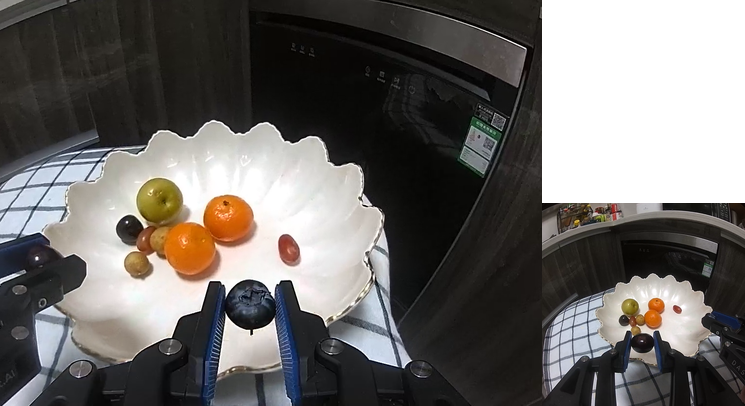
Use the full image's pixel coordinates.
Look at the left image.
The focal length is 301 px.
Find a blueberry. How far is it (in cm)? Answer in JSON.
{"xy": [249, 305], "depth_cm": 11.4}
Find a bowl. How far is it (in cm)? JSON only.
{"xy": [318, 185], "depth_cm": 29.0}
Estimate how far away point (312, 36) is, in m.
0.470
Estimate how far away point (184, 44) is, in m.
0.617
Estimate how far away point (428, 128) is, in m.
0.348
